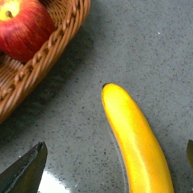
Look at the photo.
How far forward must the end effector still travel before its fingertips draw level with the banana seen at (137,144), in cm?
4.1 cm

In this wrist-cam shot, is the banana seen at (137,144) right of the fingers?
yes

